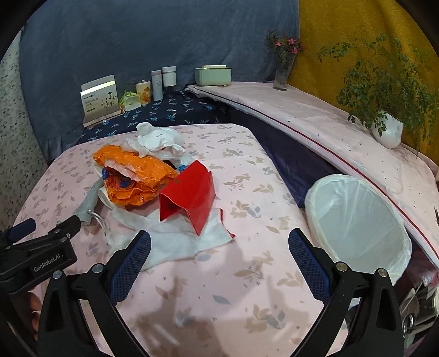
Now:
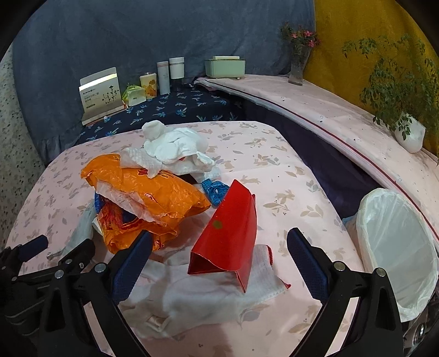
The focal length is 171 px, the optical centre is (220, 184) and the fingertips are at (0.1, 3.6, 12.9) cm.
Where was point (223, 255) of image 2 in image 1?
[179, 198]
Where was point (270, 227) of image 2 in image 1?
[226, 197]
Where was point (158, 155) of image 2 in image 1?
[146, 145]
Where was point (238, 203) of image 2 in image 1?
[195, 173]
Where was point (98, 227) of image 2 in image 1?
[102, 192]
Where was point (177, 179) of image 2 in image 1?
[158, 160]
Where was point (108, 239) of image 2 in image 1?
[110, 192]
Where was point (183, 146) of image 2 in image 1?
[164, 140]
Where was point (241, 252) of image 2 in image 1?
[193, 200]
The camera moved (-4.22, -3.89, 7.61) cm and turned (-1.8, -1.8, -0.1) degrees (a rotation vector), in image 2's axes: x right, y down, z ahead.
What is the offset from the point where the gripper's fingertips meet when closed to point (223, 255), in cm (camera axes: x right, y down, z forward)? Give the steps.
In image 1: (179, 198)
Lens distortion: small
With the camera's turn undone = (179, 198) rotated by (1.8, 1.8, 0.1) degrees = (185, 192)
Shift in y = 192 - 255 = -63 px
Pixels from centre = 192 - 184 = 8 px
Depth = (focal length * move down - pixels from centre * move ahead) / shift = (171 * (-3.89) - 8 * 7.61) / (-63) = (-665.19 - 60.88) / (-63) = -726.07 / (-63) = 11.5 cm
Right of the camera ~ 0.2 cm
Down from the camera ~ 5.1 cm
Offset = (right, down, depth) - fingertips = (0.2, 5.1, 11.5) - (0.1, 3.6, 12.9) = (0.1, 1.5, -1.4) cm
Between the fingers? maybe
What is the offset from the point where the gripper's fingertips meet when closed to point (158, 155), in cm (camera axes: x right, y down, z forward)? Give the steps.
In image 1: (146, 145)
Lens distortion: too large to triangulate
Depth ~ 16.9 cm
Right of the camera ~ -6.6 cm
Down from the camera ~ -3.0 cm
Offset = (right, down, depth) - fingertips = (-6.6, -3.0, 16.9) - (0.1, 3.6, 12.9) = (-6.7, -6.6, 4.0) cm
Between the fingers? no
